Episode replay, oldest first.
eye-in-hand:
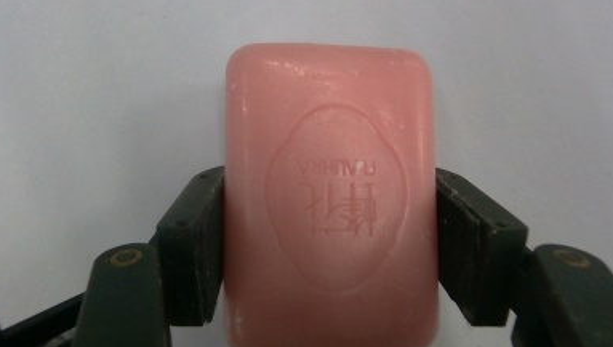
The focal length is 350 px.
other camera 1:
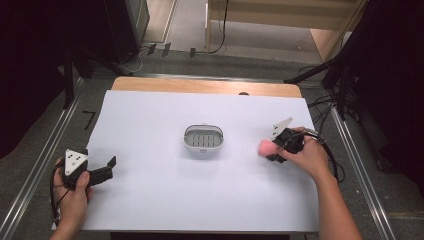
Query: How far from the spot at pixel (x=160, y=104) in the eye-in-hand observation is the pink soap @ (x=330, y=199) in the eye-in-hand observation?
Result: 6.4 cm
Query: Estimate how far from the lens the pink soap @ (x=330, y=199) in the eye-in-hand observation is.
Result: 7.9 cm
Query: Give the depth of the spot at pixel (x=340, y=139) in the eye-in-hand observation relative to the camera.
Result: 7.9 cm
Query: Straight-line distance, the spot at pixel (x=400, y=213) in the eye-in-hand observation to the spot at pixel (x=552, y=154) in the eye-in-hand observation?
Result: 7.2 cm
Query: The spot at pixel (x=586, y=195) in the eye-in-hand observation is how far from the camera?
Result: 11.7 cm
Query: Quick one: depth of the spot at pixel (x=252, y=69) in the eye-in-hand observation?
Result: 8.0 cm
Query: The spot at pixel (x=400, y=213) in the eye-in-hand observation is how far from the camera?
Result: 8.1 cm
